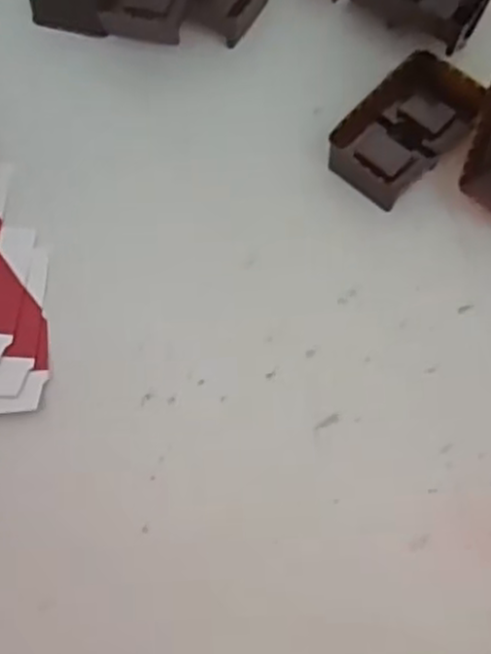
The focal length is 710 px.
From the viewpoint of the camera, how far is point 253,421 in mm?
405

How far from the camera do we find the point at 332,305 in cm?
43.4

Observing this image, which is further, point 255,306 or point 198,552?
point 255,306

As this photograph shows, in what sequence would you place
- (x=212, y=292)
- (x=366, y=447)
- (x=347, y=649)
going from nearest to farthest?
(x=347, y=649)
(x=366, y=447)
(x=212, y=292)

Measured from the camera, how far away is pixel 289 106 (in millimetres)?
502

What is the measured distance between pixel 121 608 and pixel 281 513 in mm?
101

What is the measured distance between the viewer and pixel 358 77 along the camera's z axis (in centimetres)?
50.7

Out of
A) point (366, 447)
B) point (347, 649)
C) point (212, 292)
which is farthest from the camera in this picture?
point (212, 292)

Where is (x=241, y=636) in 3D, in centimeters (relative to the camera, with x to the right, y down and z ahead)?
(-0.2, 16.3, 35.4)

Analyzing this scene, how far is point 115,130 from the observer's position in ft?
1.585

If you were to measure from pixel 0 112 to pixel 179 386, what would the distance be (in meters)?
0.227

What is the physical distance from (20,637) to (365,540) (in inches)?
7.55

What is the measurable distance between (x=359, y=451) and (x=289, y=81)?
0.260m

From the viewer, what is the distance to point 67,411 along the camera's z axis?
0.403m

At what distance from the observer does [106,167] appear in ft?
1.553

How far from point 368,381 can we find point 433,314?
58 mm

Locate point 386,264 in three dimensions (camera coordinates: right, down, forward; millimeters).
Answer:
(85, -36, 445)

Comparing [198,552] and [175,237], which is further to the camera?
[175,237]

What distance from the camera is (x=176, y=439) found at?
399 mm

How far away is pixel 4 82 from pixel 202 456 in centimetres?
29.1

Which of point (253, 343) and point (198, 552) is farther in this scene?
point (253, 343)

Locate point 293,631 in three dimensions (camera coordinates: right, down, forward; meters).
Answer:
(0.025, 0.160, 0.355)

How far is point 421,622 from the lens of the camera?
14.01 inches
